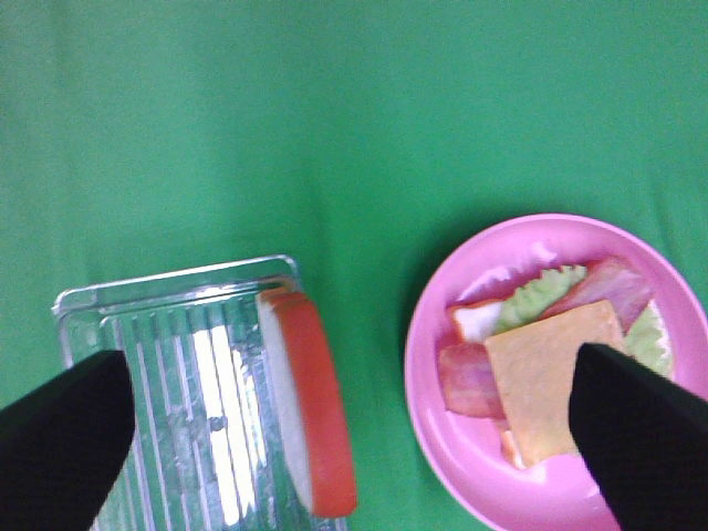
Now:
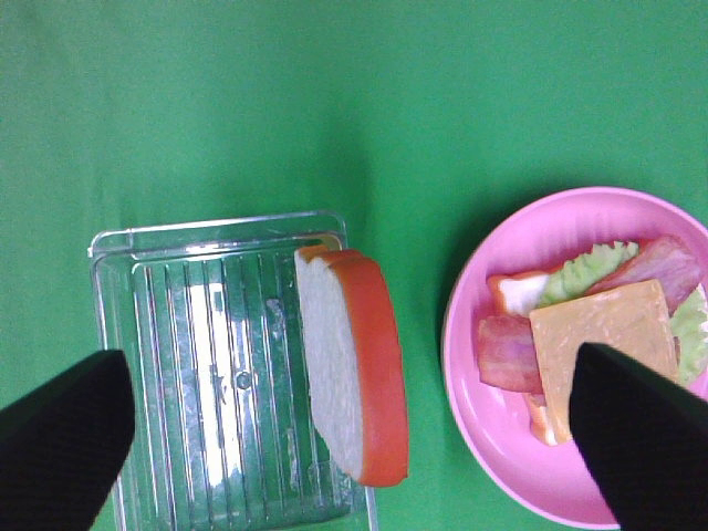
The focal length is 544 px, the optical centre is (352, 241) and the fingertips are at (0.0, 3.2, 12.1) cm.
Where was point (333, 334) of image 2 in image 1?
[281, 374]
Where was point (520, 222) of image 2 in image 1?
[471, 252]
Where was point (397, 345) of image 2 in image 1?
[336, 382]
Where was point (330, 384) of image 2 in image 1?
[285, 422]
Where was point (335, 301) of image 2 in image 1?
[279, 343]
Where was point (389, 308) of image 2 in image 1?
[325, 347]
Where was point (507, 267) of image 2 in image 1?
[464, 296]
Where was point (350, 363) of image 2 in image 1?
[294, 401]
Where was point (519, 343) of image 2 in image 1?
[479, 370]
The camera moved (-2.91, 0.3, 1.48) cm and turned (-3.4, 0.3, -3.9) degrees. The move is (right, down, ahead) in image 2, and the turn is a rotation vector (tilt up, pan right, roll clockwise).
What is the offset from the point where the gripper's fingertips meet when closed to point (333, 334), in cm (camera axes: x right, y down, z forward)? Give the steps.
Same point in image 1: (281, 374)
Lens distortion: small
Without the rotation = (281, 374) rotated by (3.4, -0.3, 3.9) degrees = (271, 335)
Disparity in x = 271 − 333 = -62 px
Pixels from centre = 271 − 352 = -81 px
Depth = (focal length × move right − pixels from centre × move ahead) ÷ disparity = (544 × (-2.91) − (-81) × 1.48) ÷ (-62) = (-1583.04 − (-119.88)) ÷ (-62) = -1463.16 ÷ (-62) = 23.6 cm
Right of the camera = (x − centre x) × depth ÷ focal length = (333 − 352) × 23.6 ÷ 544 = -0.8 cm
Down from the camera = (y − centre y) × depth ÷ focal length = (334 − 241) × 23.6 ÷ 544 = 4.0 cm
Offset = (right, down, depth) − fingertips = (-0.8, 4.0, 23.6) − (0.0, 3.2, 12.1) = (-0.8, 0.8, 11.5) cm
Would the fingertips close on that exact spot? no
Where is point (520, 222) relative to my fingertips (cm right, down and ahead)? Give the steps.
Same point in image 1: (471, 252)
Lens distortion: small
Without the rotation = (471, 252) rotated by (3.4, -0.3, 3.9) degrees = (468, 228)
Disparity in x = 468 − 520 = -52 px
Pixels from centre = 468 − 352 = 116 px
Depth = (focal length × move right − pixels from centre × move ahead) ÷ disparity = (544 × (-2.91) − 116 × 1.48) ÷ (-52) = (-1583.04 − 171.68) ÷ (-52) = -1754.72 ÷ (-52) = 33.7 cm
Right of the camera = (x − centre x) × depth ÷ focal length = (520 − 352) × 33.7 ÷ 544 = 10.4 cm
Down from the camera = (y − centre y) × depth ÷ focal length = (222 − 241) × 33.7 ÷ 544 = -1.2 cm
Offset = (right, down, depth) − fingertips = (10.4, -1.2, 33.7) − (0.0, 3.2, 12.1) = (10.4, -4.4, 21.6) cm
Would the fingertips close on that exact spot? no
